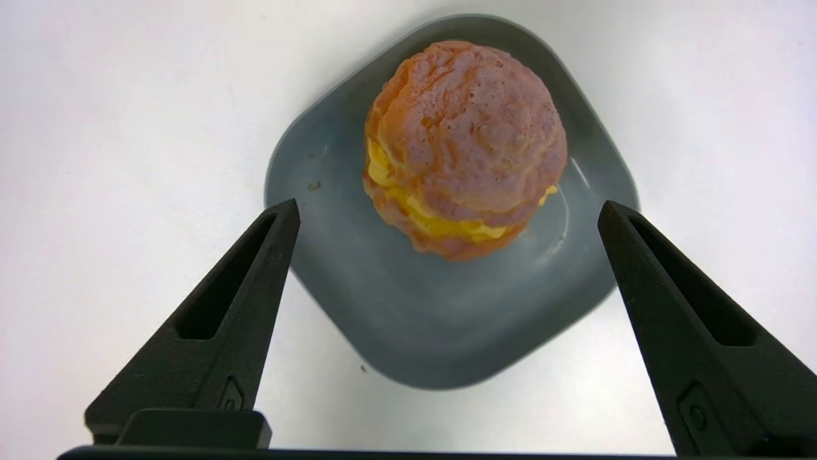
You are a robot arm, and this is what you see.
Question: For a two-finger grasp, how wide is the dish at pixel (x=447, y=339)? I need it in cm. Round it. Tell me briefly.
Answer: About 15 cm across.

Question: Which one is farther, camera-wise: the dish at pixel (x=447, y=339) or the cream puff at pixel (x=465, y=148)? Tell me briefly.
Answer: I'd go with the dish.

